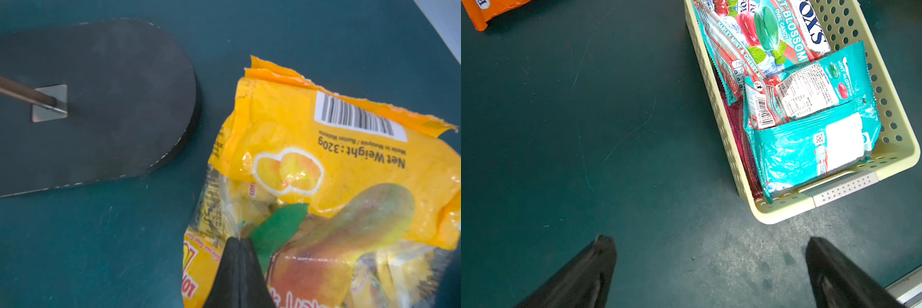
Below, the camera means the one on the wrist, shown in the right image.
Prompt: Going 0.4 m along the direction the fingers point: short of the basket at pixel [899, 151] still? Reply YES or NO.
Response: NO

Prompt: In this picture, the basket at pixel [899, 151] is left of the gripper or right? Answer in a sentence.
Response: From the hand's current position, the basket at pixel [899, 151] is to the right.

